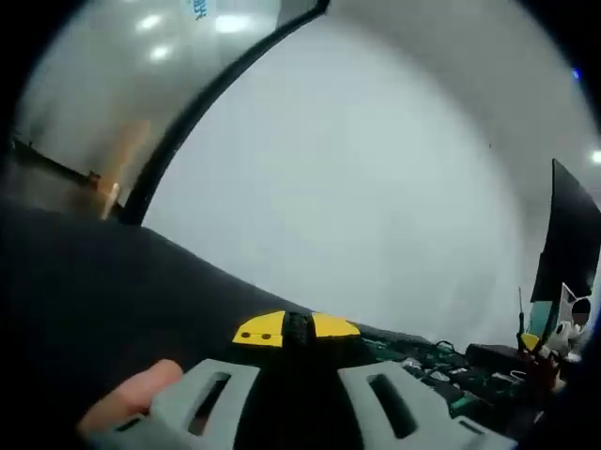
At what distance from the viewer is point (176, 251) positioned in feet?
1.473

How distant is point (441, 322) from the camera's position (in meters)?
0.757

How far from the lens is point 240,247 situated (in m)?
0.572

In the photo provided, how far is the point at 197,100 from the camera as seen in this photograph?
517 mm

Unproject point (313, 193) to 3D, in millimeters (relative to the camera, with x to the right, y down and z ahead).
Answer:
(27, -101, 630)

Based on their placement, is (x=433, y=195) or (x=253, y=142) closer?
(x=253, y=142)

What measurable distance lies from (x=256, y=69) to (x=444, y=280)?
1.260 m

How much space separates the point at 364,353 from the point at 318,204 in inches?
22.87

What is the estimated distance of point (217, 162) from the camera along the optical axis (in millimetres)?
564

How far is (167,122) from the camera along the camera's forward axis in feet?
1.482

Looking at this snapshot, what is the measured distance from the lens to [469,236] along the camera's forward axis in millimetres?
827

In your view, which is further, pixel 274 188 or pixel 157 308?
pixel 274 188

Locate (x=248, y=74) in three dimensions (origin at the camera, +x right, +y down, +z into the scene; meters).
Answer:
(-0.223, -0.597, 0.597)

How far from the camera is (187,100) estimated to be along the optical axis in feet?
1.556

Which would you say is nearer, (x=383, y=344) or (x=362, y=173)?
(x=383, y=344)

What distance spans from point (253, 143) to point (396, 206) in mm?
566

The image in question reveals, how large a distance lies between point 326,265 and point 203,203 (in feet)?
1.422

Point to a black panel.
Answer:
(573,235)
